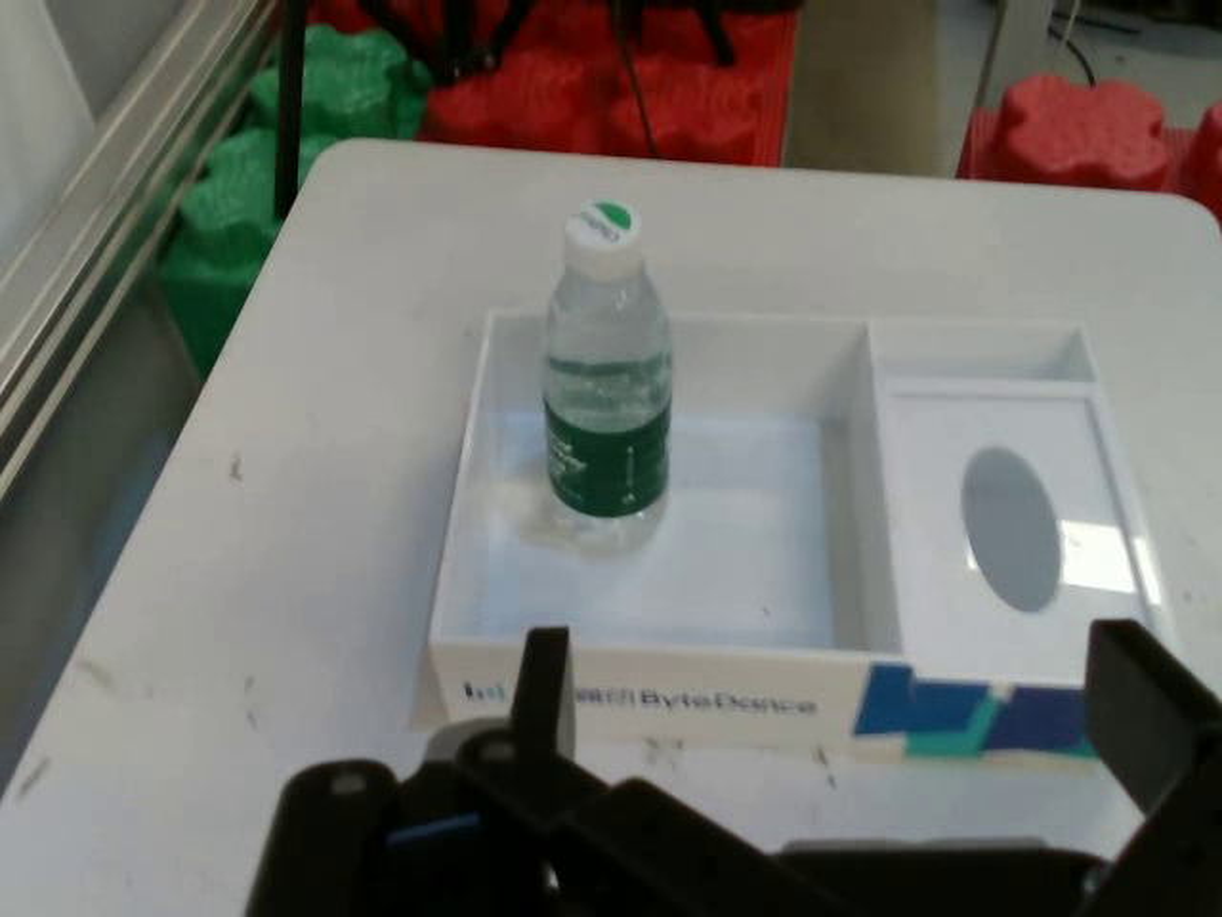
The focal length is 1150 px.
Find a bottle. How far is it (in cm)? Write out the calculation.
Position in the image: (608, 325)
Endpoints: (543, 376), (671, 376)
Size in pixels = 671 − 543 = 128 px
Real size ≈ 5.7 cm
Distance = focal length × real size ÷ size in pixels = 1150 × 5.7 ÷ 128 = 51.2 cm
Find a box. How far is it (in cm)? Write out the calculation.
Position in the image: (902, 530)
Endpoints: (451, 522), (1149, 544)
Size in pixels = √((1149 − 451)² + (544 − 522)²) = 698 px
Real size ≈ 30.1 cm
Distance = focal length × real size ÷ size in pixels = 1150 × 30.1 ÷ 698 = 49.6 cm
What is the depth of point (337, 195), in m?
0.784
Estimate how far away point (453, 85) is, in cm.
95.2
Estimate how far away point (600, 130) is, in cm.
95.8
